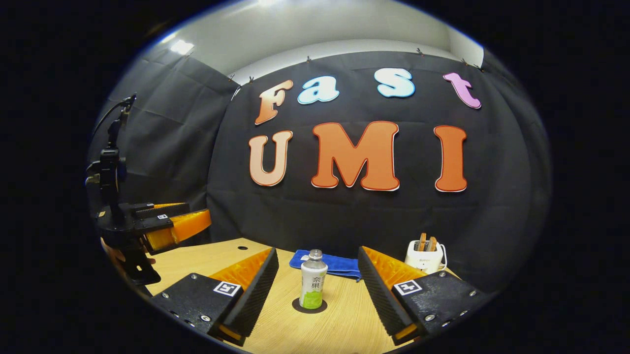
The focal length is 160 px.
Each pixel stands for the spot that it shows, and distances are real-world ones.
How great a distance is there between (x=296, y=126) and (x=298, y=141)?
101 mm

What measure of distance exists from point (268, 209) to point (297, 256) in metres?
0.28

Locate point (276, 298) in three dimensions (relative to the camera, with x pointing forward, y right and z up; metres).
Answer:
(0.319, -0.109, -0.375)

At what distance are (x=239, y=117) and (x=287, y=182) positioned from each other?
708 mm

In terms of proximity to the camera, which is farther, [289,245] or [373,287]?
[289,245]

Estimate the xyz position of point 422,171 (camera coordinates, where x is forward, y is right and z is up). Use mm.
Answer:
(465, 378, 37)

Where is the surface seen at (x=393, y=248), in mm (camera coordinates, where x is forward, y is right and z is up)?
(496, 294, -289)

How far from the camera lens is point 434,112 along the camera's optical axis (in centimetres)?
45.4

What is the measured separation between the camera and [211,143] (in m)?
0.94

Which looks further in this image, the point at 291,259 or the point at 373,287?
the point at 291,259

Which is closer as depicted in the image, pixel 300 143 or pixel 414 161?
pixel 414 161

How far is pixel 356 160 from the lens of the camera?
0.57 meters

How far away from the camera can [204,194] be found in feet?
2.75

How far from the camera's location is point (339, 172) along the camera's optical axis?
0.60 metres

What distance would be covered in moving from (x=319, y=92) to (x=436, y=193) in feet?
2.48

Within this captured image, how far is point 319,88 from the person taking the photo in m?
0.72

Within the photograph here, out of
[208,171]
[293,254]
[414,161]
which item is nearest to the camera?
[414,161]

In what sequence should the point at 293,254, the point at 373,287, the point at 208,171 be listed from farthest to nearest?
the point at 208,171, the point at 293,254, the point at 373,287

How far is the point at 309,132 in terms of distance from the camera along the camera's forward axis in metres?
0.68

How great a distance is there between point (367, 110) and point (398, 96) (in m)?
0.18

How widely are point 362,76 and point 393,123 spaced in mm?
380

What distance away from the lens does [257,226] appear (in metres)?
0.75

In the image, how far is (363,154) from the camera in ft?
1.86
